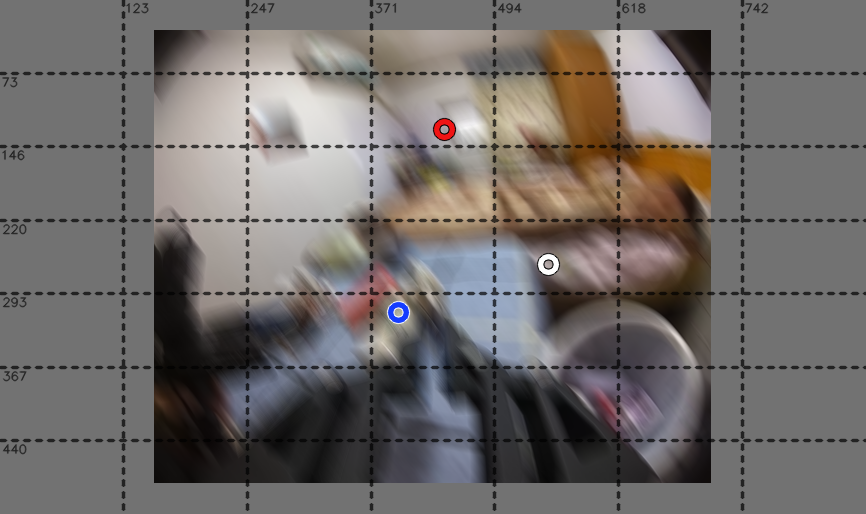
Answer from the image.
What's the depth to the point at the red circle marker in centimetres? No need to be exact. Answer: ~238 centimetres.
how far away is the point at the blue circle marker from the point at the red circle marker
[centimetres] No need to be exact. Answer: ~281 centimetres.
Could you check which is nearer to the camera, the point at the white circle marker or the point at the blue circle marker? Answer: The point at the blue circle marker.
